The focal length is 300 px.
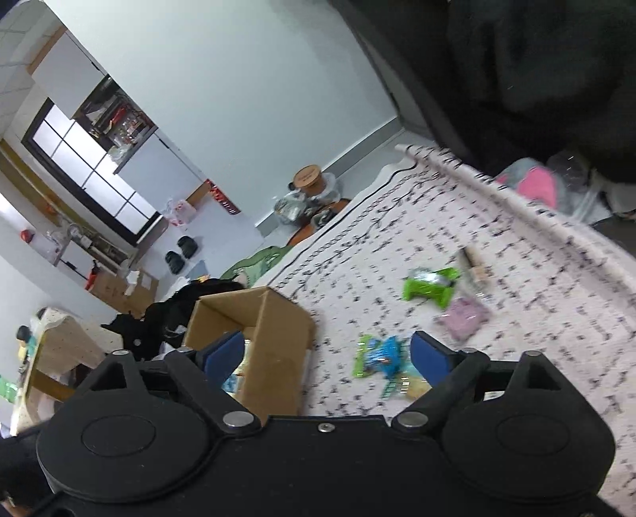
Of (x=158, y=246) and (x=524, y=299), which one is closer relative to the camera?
(x=524, y=299)

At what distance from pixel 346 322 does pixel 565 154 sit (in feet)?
1.215

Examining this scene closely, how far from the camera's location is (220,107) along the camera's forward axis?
1.089 meters

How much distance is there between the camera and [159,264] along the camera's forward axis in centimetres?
215.7

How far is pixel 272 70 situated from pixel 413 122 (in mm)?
711

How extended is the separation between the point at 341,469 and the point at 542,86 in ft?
1.049

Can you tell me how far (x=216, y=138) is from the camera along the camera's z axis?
116.7 centimetres

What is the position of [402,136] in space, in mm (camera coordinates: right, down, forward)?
(384, -638, 1386)

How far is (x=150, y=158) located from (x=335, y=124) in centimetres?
169.1

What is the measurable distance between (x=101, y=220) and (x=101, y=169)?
0.572m

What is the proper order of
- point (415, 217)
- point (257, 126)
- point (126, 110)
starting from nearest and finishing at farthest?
1. point (415, 217)
2. point (257, 126)
3. point (126, 110)

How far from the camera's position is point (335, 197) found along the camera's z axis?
1.325m

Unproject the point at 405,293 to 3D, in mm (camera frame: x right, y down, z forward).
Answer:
(89, 36, 329)

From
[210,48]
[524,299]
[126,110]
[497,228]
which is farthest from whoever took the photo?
[126,110]

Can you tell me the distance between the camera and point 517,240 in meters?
0.285

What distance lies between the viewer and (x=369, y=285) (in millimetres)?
371

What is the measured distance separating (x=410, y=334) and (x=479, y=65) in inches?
12.34

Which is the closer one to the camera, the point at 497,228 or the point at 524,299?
the point at 524,299

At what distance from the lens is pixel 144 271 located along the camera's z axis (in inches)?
73.15

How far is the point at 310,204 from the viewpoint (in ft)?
4.308

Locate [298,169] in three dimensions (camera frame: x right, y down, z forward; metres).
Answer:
(-0.138, -0.445, 1.388)

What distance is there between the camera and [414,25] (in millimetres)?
270

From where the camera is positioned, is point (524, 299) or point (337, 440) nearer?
point (337, 440)
